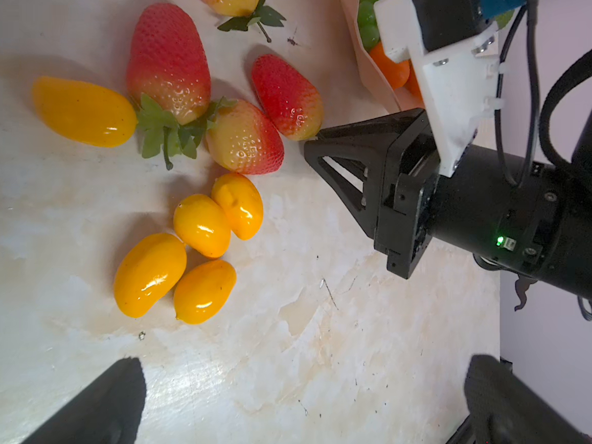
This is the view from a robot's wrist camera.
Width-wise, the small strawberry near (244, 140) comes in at 0.039m.
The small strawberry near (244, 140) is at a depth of 0.189m.
